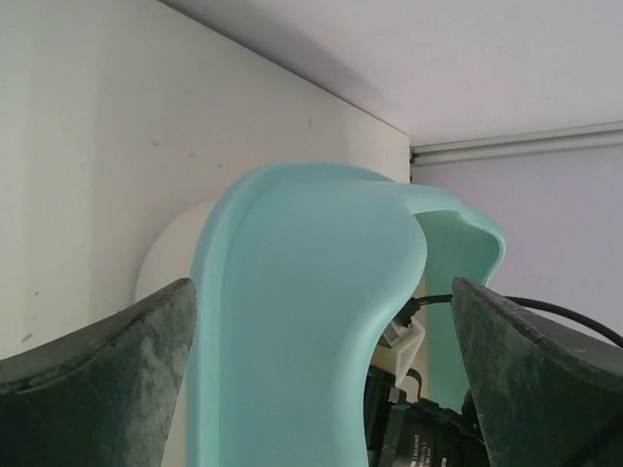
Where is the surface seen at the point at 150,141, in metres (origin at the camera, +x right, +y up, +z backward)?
(-0.104, 0.060, -0.285)

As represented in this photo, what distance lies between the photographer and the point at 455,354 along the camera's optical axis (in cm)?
42.8

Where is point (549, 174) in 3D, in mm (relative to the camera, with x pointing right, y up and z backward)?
(369, 93, -654)

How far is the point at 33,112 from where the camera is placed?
0.23 metres

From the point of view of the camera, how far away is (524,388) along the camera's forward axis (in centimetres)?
9.3

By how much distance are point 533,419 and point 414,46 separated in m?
0.35

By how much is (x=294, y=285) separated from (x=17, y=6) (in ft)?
0.65

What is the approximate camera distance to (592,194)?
24.49 inches

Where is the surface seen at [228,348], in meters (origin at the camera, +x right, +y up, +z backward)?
(-0.038, -0.053, -0.200)

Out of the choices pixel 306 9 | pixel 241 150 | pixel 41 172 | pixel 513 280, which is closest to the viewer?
pixel 41 172

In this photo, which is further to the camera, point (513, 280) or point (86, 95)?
point (513, 280)

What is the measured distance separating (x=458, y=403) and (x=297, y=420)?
11.73 inches

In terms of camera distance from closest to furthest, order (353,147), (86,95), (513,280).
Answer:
(86,95)
(353,147)
(513,280)

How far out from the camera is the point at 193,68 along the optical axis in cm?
31.6

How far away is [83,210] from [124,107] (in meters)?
0.07

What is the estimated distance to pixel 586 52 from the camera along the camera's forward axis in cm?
37.9

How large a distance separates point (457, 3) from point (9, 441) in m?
0.34

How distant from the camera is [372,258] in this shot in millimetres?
189

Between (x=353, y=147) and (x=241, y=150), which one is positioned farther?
(x=353, y=147)

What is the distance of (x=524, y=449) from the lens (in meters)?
0.09

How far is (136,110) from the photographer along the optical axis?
0.908 feet

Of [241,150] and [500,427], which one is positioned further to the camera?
[241,150]

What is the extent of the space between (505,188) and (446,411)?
0.48 metres
